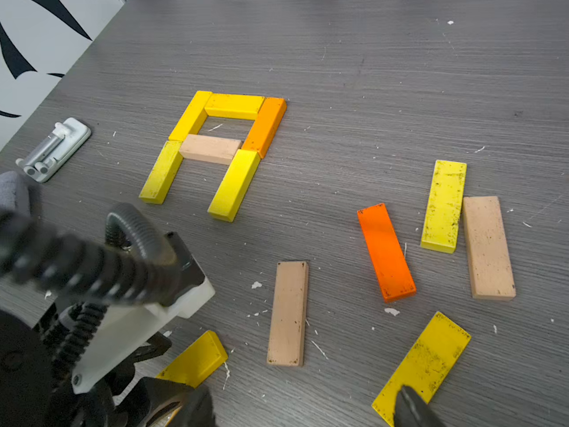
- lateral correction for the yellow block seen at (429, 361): Right
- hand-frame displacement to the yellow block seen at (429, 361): 3.6 inches right, 3.9 inches down and 4.0 inches forward
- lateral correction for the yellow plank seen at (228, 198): Left
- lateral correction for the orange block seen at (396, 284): Right
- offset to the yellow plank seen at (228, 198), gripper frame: 3.9 inches left, 1.5 inches down and 10.3 inches forward
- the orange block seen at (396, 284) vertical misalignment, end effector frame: 2.6 inches down
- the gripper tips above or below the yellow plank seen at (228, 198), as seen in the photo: Below
